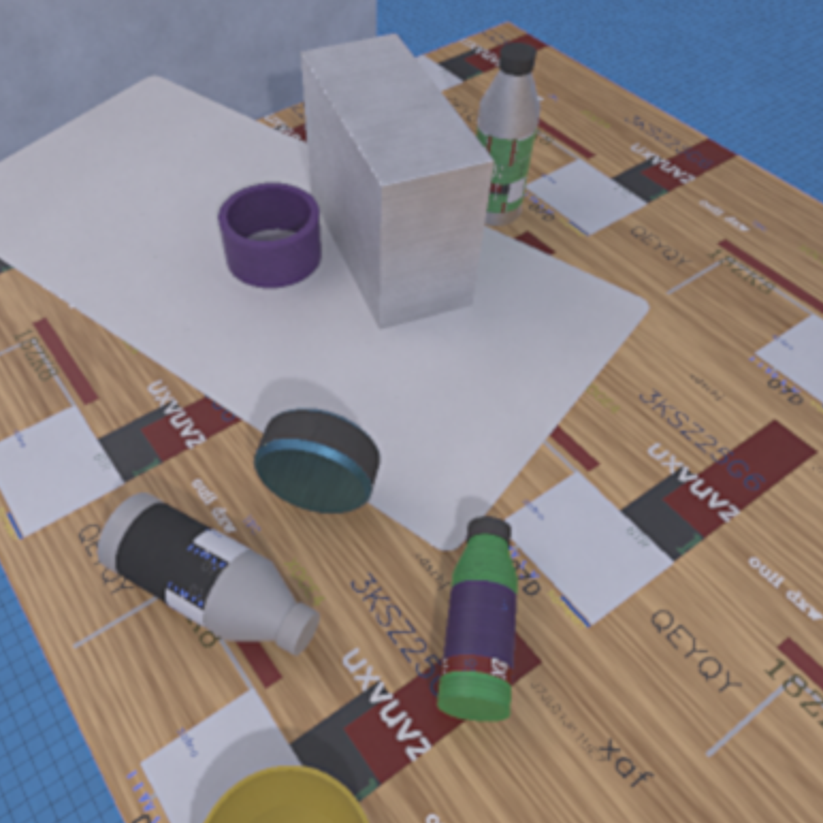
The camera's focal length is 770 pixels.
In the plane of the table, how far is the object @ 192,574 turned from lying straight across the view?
28 deg
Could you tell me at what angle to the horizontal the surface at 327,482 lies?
90 deg
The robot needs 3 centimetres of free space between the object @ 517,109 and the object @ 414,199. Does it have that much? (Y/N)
Y
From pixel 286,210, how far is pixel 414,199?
20 centimetres
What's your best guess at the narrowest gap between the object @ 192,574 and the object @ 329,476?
5 centimetres
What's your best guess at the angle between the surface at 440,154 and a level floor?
0 deg
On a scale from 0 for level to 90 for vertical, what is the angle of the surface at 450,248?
90 deg
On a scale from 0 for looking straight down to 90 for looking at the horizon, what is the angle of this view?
39 deg
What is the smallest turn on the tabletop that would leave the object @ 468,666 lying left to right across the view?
82 deg
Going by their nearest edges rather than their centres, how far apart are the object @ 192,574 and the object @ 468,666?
8 centimetres
